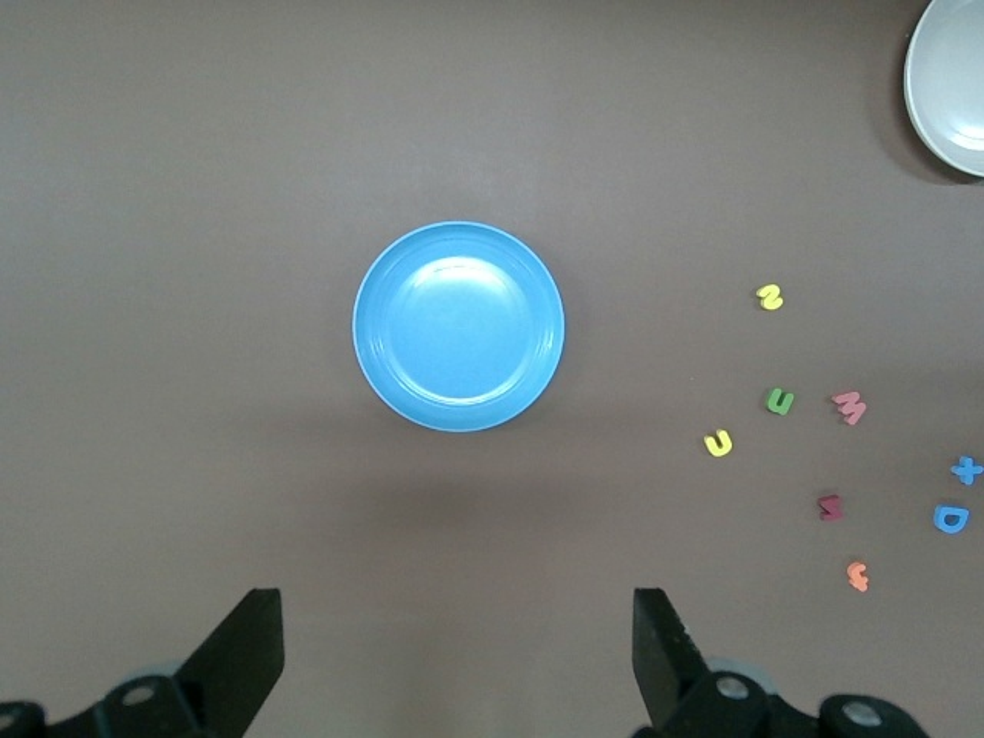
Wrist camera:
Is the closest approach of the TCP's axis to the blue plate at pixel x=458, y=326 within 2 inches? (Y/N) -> N
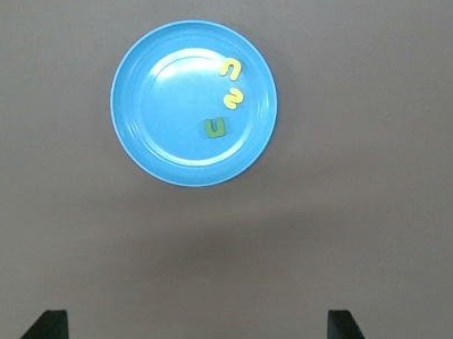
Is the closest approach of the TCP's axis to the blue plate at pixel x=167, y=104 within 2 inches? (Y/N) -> N
